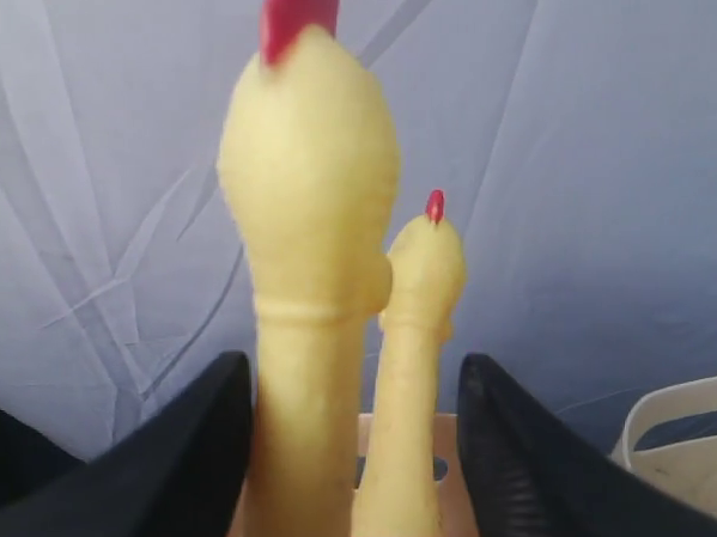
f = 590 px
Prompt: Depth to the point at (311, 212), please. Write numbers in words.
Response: four inches

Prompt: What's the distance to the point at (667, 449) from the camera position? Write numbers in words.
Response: thirteen inches

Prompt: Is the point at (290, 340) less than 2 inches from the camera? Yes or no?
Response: no

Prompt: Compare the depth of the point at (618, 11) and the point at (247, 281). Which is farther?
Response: the point at (247, 281)

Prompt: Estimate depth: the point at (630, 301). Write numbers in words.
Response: twenty-one inches

